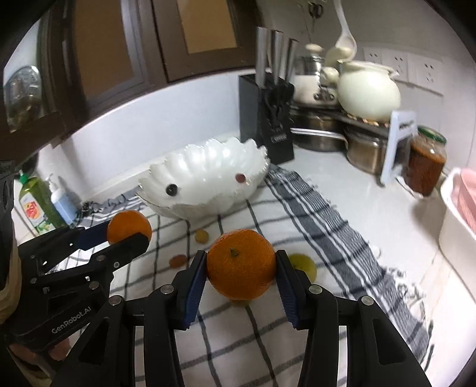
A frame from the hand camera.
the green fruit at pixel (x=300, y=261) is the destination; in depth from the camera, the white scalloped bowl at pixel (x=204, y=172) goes closer
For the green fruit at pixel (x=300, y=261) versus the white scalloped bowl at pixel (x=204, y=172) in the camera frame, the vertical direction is down.
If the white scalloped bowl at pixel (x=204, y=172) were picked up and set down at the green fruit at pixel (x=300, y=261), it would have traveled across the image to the right.
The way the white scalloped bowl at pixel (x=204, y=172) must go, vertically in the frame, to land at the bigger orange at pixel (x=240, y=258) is down.
